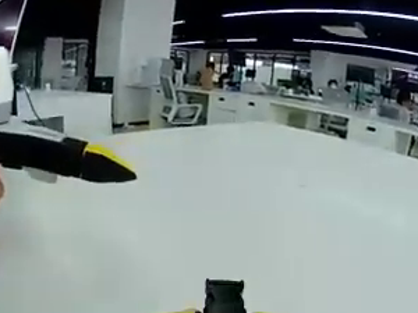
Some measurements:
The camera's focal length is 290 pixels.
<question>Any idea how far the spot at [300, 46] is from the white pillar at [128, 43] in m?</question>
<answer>3.076 m</answer>
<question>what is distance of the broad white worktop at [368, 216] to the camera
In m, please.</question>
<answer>0.350 m</answer>
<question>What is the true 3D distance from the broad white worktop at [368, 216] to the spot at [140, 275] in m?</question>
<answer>0.307 m</answer>
